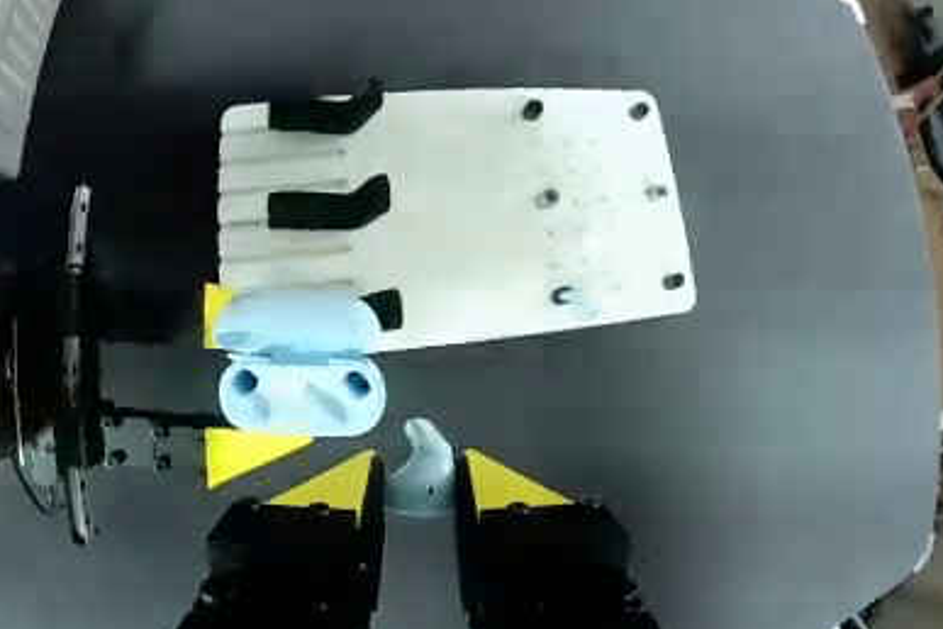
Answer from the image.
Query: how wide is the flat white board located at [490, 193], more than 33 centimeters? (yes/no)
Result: no
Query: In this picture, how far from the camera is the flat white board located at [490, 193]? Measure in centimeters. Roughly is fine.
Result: 31 centimeters
